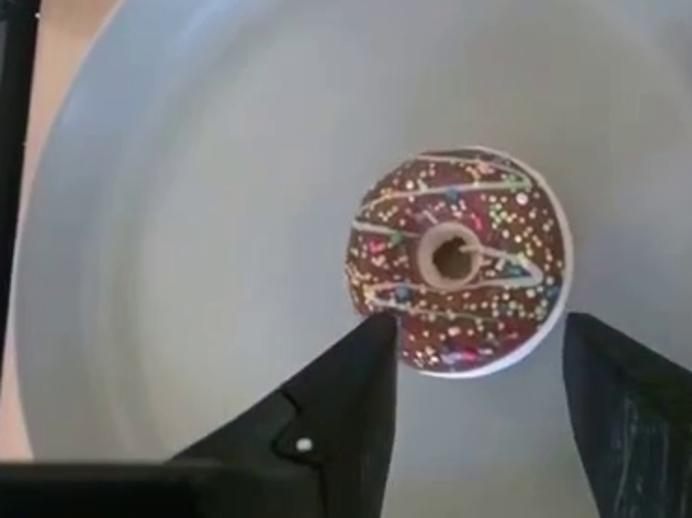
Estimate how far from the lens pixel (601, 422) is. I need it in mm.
84
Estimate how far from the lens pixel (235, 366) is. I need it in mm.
162
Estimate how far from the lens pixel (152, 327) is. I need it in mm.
179
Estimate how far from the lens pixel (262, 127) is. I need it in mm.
168
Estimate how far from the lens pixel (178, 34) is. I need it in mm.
178
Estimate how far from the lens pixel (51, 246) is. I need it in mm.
184
